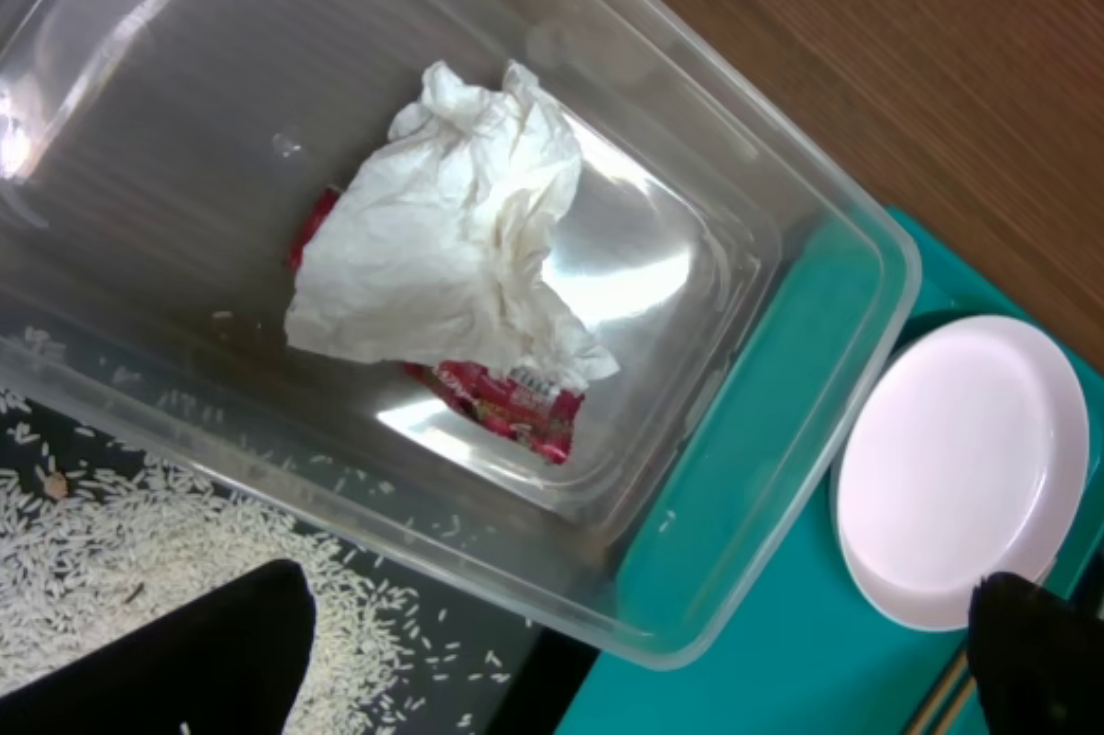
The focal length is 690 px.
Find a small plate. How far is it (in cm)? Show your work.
Pixel: (960, 471)
Opposite edges: (891, 616), (1036, 328)
Apparent span = sqrt((1036 - 891)^2 + (616 - 328)^2) = 322 px
Actual span: about 18.8 cm
Distance from the camera = focal length * actual span / apparent span = 690 * 18.8 / 322 = 40.3 cm
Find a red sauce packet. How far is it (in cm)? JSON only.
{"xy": [518, 405], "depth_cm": 27.5}
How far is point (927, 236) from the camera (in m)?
0.374
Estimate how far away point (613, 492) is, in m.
0.343
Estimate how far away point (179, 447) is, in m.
0.191
